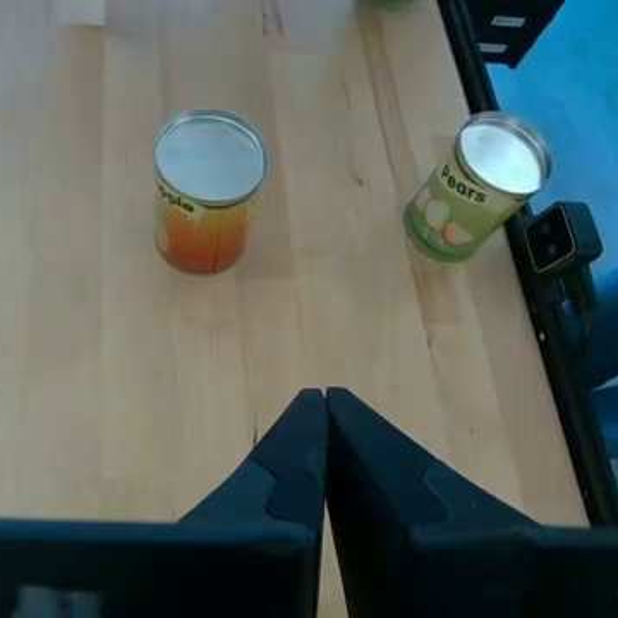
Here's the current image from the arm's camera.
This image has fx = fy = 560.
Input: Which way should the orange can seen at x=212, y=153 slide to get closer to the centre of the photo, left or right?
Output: right
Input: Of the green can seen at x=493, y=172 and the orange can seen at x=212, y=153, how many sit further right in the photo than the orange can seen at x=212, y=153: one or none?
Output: one
